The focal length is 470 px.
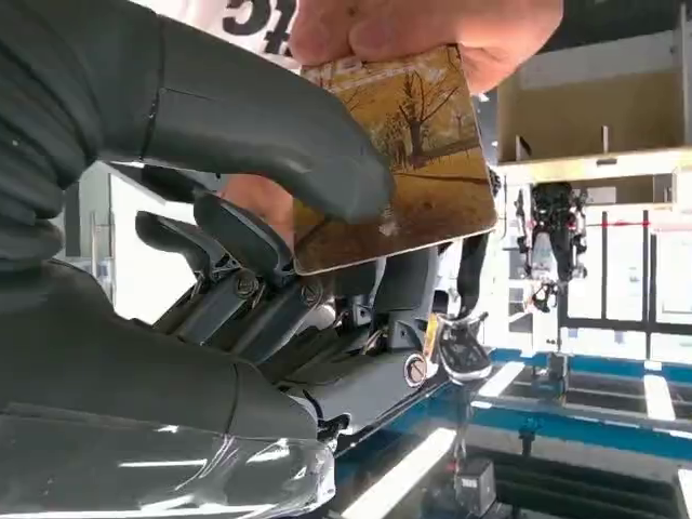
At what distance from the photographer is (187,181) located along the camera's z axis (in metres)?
1.32

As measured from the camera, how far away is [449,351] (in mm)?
1946

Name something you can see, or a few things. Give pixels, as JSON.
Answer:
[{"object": "brown card", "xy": [402, 163]}]

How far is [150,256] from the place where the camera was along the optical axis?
328.8cm

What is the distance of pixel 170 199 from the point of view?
1.28m
